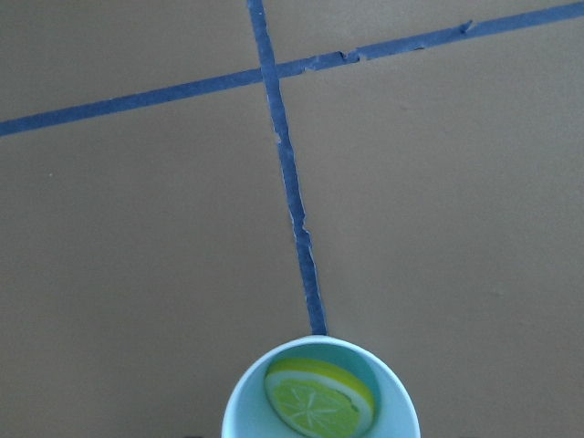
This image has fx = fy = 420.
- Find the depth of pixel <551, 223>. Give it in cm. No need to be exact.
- 25 cm
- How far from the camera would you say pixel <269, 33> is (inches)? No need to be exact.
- 11 in
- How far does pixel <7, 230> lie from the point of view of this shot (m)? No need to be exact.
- 0.27 m
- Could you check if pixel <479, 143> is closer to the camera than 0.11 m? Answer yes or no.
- No
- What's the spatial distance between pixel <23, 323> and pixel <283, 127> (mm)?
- 202 mm
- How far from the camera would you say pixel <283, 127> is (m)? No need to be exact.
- 0.27 m
